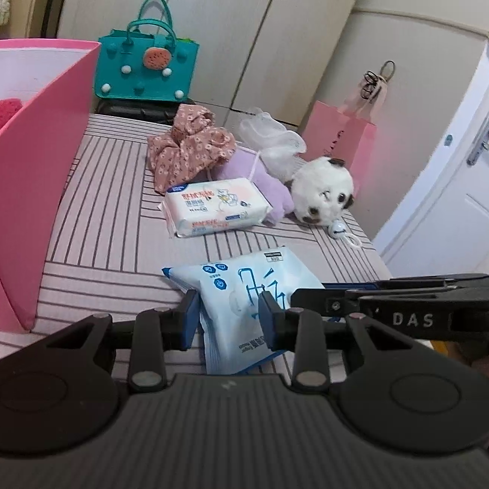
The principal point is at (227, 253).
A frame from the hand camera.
Please state where the teal handbag is relative to the camera as three numbers (x, y, z) in centimeters, using axes x right, y up, z forward.
=> -25.9, 48.4, 68.2
